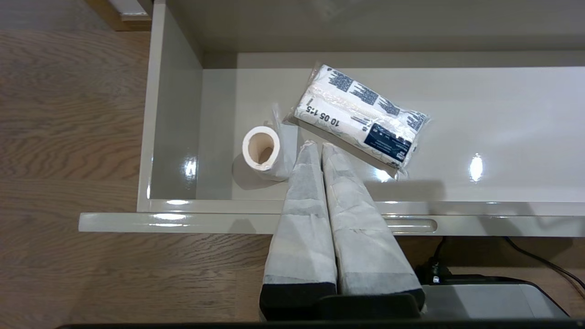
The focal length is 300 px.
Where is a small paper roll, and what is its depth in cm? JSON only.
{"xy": [261, 144], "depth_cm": 43.0}
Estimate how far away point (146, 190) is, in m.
0.348
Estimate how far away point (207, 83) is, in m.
0.524
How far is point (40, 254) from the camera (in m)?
0.880
